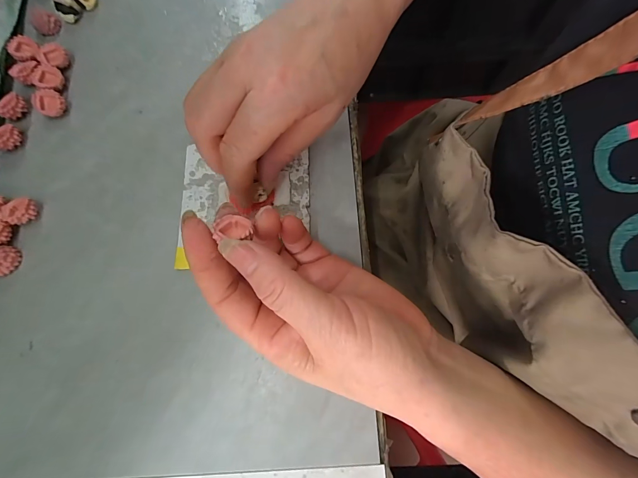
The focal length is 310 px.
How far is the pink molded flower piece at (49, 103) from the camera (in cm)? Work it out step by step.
Endpoints: (31, 103), (66, 103)
Physical size ≈ 2.6 cm
Size in pixels = 66 − 31 = 35 px
Distance from the camera = focal length × physical size ÷ size in pixels = 310 × 2.6 ÷ 35 = 23.0 cm
